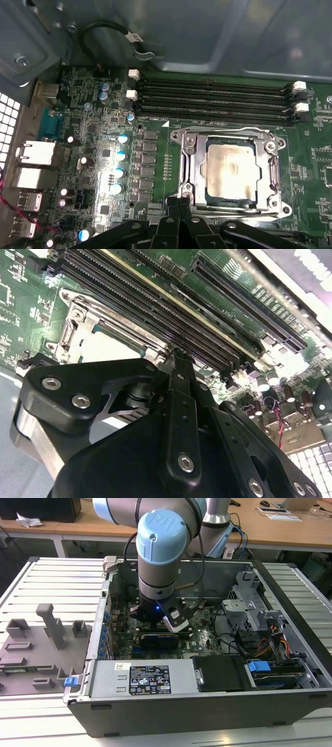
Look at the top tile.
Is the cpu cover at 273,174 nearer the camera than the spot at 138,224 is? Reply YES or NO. NO
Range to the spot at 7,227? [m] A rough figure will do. approximately 0.14 m
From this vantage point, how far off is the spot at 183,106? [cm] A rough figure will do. approximately 19 cm
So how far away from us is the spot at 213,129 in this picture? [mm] approximately 184 mm
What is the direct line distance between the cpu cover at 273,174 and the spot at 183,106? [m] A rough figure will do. approximately 0.09 m
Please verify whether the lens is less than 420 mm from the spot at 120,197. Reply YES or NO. YES
